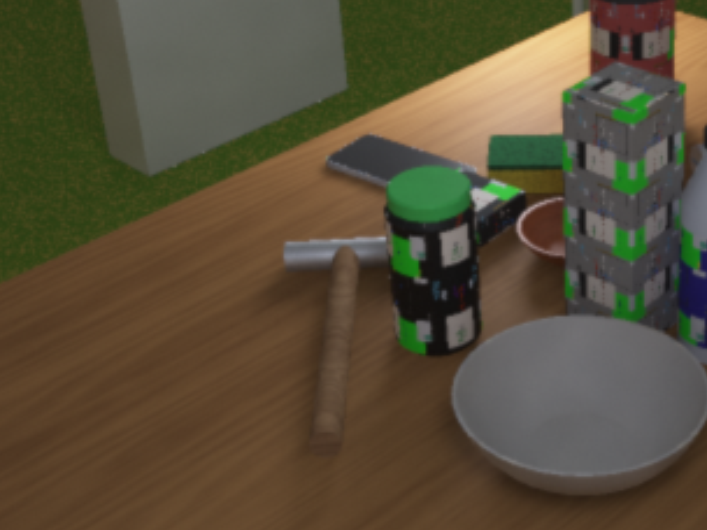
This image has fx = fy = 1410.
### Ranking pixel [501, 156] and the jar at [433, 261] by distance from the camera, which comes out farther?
Pixel [501, 156]

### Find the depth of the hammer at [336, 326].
116.9 cm

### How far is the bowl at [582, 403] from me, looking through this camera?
108.5 cm

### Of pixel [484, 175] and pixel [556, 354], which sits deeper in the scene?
Pixel [484, 175]

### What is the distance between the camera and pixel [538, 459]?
103.9 cm

